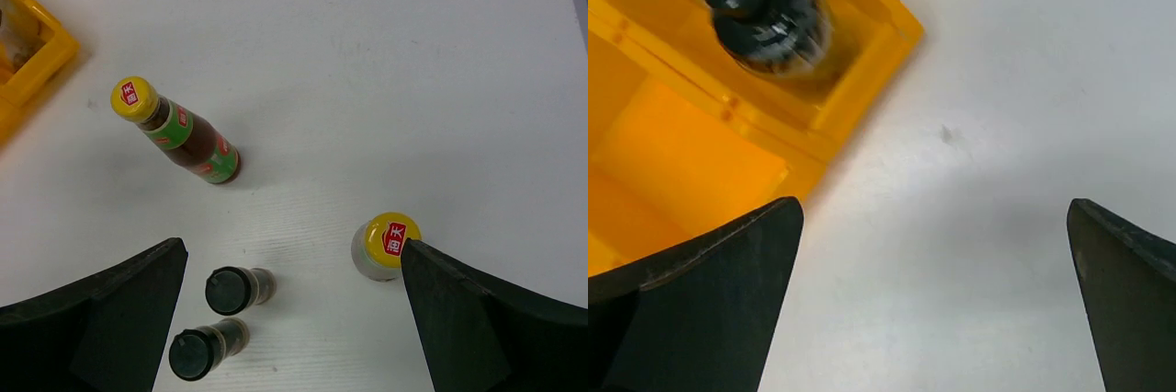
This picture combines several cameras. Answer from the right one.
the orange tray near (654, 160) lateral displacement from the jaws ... 23.0 centimeters to the left.
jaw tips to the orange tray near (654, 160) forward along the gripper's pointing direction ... 13.8 centimeters.
